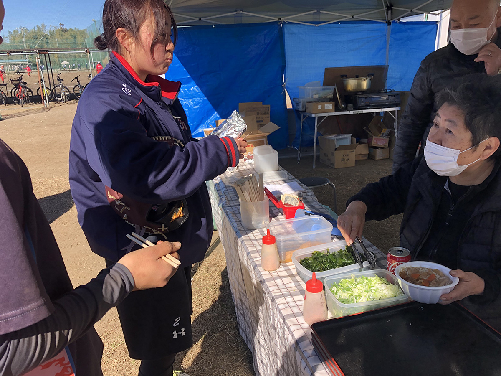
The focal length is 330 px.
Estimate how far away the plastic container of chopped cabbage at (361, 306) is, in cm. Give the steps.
Opposite edges: (325, 298), (398, 283)
Actual size: about 27.2 cm
Size in pixels = sqrt((398 - 325)^2 + (298 - 283)^2) = 75 px
Distance = focal length * actual size / size in pixels = 330 * 27.2 / 75 = 119.7 cm
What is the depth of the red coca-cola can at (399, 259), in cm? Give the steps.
Opposite edges: (394, 247), (394, 274)
Actual size: about 11.4 cm
Size in pixels = 274 - 247 = 27 px
Distance = focal length * actual size / size in pixels = 330 * 11.4 / 27 = 139.3 cm
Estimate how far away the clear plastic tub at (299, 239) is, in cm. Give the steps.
Opposite edges: (276, 245), (332, 224)
Actual size: about 30.3 cm
Size in pixels = sqrt((332 - 276)^2 + (245 - 224)^2) = 60 px
Distance = focal length * actual size / size in pixels = 330 * 30.3 / 60 = 166.7 cm
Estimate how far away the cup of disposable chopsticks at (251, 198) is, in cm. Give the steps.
Opposite edges: (247, 175), (258, 228)
Actual size: about 33.6 cm
Size in pixels = sqrt((258 - 247)^2 + (228 - 175)^2) = 54 px
Distance = focal length * actual size / size in pixels = 330 * 33.6 / 54 = 205.3 cm
